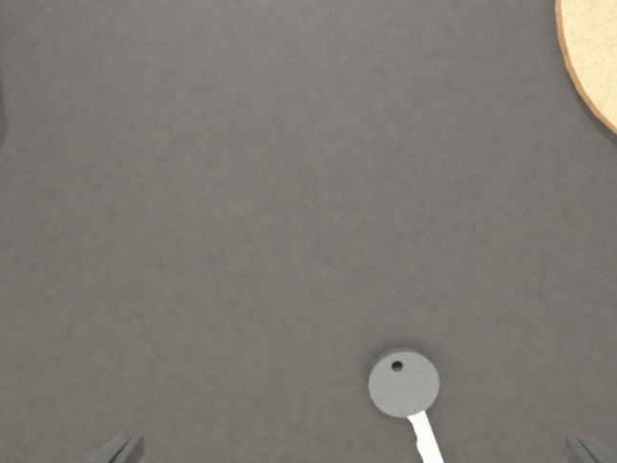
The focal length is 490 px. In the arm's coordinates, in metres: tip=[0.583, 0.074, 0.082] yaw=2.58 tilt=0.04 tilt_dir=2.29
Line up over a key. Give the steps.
Key: at (407, 393)
Where the gripper would land: (347, 359)
Error right in the image ≈ 0.020 m
Error up in the image ≈ -0.011 m
Image right, in the arm's axes = (cos(yaw), sin(yaw)) = (cos(2.58), sin(2.58)) = (-0.846, 0.533)
Image up, in the arm's axes = (-sin(yaw), cos(yaw)) = (-0.533, -0.846)
Move = error right × image right + error up × image up = 0.020 × (-0.846, 0.533) + (-0.011) × (-0.533, -0.846) = (-0.011, 0.020) m
Goal = tip + move = (0.583, 0.074) + (-0.011, 0.020) = (0.572, 0.094) m
Length of the move = √((-0.011)² + 0.020²) = 0.023 m
Lined up already (within 0.02 m)? 0.023 ≥ 0.02, so no
